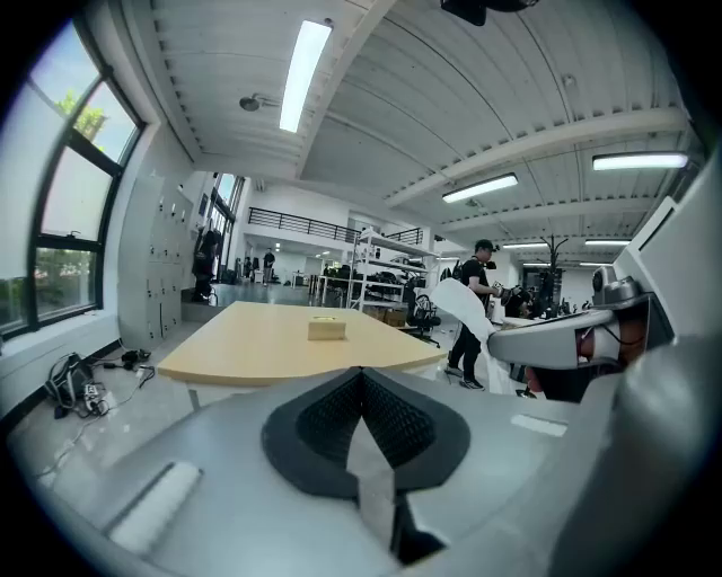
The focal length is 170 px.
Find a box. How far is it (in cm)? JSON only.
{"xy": [328, 328], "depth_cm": 68.7}
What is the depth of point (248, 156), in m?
2.096
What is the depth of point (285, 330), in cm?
71.7
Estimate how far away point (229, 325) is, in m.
0.627
